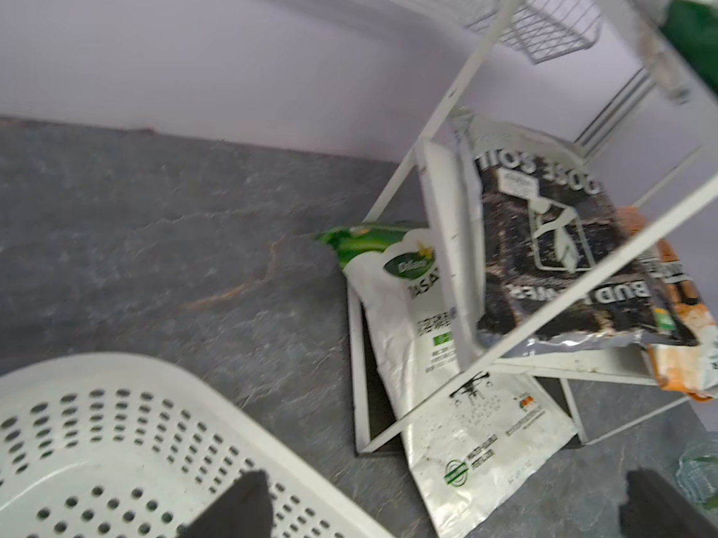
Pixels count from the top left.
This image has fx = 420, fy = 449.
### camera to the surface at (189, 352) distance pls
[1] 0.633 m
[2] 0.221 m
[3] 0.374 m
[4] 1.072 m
3

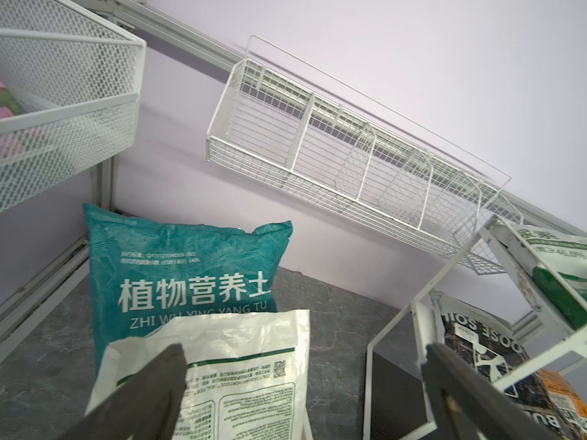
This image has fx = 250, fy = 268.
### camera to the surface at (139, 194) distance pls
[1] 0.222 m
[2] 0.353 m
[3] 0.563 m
3

